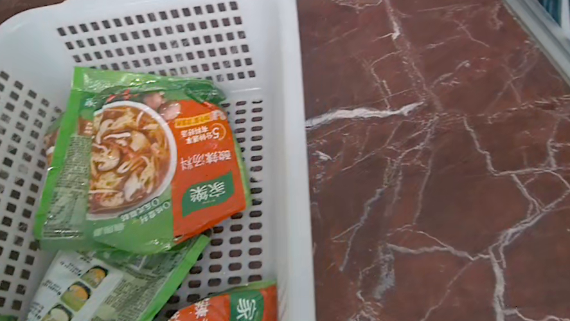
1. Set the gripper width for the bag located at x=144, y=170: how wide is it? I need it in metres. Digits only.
0.164
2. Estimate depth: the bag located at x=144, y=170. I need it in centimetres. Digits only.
36.8
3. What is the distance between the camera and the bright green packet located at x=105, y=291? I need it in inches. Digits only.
12.9
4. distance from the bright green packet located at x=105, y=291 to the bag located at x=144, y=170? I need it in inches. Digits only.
3.6
